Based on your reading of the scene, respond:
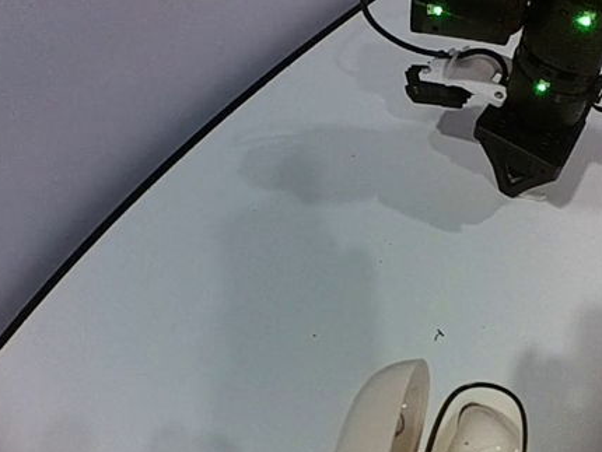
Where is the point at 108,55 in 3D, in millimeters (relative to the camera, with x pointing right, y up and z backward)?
(-193, 172, -436)

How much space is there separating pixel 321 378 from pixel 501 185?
0.22 metres

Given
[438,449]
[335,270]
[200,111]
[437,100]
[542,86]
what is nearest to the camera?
[438,449]

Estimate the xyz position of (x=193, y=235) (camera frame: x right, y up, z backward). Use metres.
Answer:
(-0.102, -0.009, -0.449)

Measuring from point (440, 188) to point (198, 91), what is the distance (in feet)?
0.99

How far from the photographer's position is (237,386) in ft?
1.14

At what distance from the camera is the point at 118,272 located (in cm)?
44.5

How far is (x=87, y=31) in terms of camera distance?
0.41 meters

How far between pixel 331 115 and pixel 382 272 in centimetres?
20.4

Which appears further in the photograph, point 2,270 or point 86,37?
point 2,270

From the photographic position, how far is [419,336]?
0.34 meters

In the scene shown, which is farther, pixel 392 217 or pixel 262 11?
pixel 262 11

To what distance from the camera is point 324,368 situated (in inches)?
13.37

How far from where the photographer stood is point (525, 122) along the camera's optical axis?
0.29 metres

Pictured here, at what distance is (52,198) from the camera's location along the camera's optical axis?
0.46 metres

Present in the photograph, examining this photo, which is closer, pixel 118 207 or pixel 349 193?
pixel 349 193

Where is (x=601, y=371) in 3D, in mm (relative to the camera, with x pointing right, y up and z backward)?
(211, -100, -281)

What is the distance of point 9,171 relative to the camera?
0.41 m

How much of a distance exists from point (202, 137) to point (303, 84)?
0.440 feet

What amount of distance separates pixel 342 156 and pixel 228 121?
0.15 metres

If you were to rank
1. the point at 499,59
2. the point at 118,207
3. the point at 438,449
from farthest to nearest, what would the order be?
the point at 118,207 > the point at 499,59 > the point at 438,449

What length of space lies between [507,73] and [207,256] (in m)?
0.29

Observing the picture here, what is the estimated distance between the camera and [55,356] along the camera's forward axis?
1.328ft
